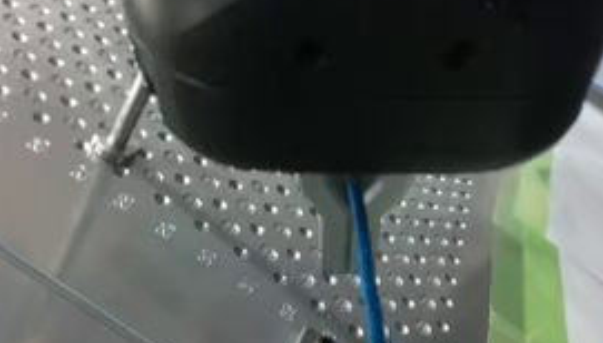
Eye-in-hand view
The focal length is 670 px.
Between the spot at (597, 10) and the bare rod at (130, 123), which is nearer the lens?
It's the spot at (597, 10).

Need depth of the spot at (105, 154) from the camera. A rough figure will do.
29 cm.

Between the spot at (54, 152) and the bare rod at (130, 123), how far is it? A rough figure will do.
It's about 3 cm.

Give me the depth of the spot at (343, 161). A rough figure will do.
10 cm.

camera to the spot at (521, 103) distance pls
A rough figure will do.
Roughly 9 cm from the viewpoint.

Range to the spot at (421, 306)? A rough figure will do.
The camera is 32 cm from the spot at (421, 306).

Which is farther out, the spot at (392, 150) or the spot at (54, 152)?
The spot at (54, 152) is more distant.

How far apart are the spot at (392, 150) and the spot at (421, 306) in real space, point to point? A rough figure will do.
Approximately 24 cm.

